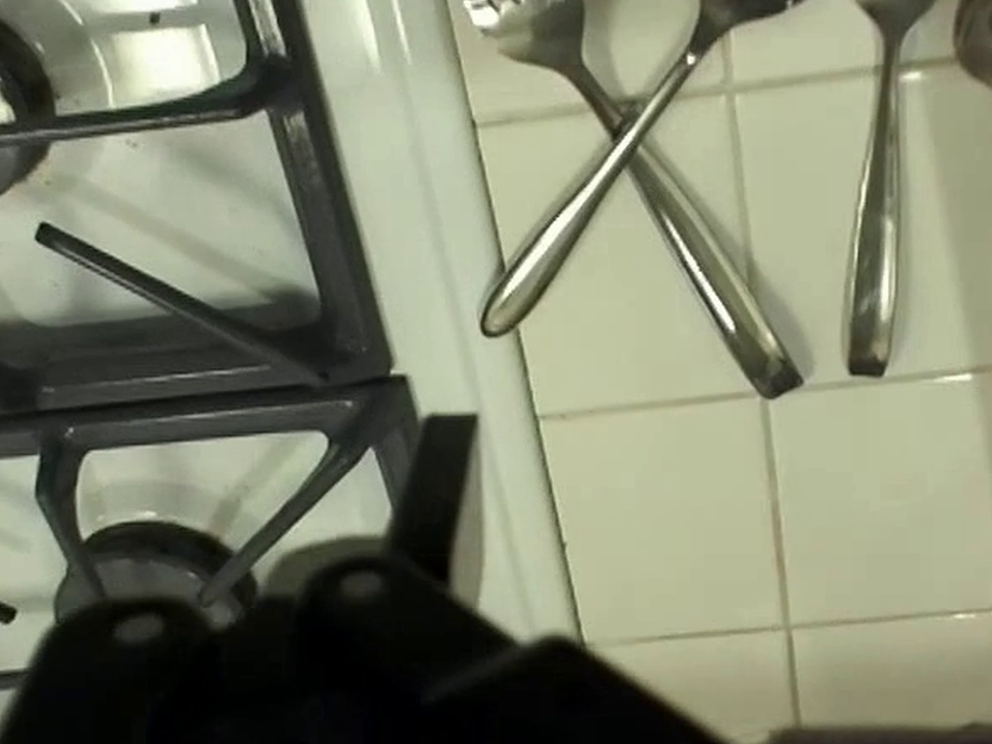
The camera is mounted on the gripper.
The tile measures 3.2 in across.
